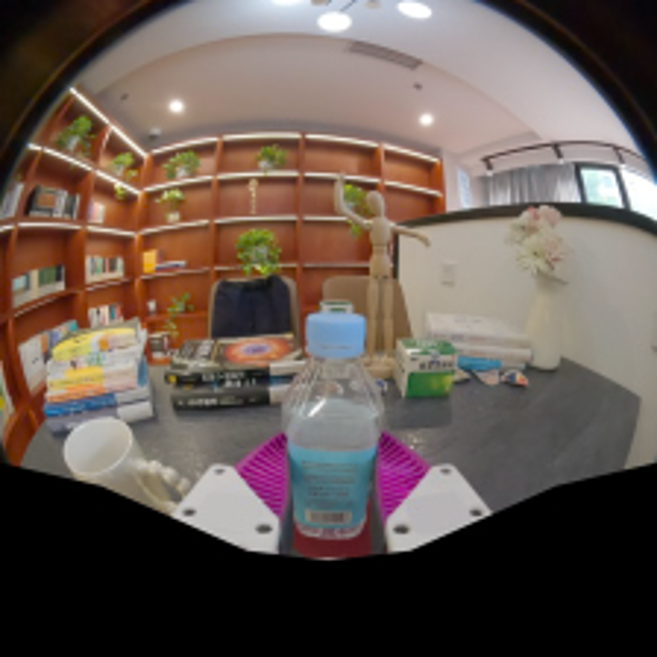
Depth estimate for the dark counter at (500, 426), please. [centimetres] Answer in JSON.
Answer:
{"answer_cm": 28.0}
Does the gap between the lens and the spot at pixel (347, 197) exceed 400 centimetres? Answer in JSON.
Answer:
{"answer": false}
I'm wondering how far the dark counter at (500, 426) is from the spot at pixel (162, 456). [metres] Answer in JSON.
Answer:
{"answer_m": 0.438}
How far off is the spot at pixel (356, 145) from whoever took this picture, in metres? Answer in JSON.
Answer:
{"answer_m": 2.168}
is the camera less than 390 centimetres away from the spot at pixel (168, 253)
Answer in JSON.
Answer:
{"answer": true}
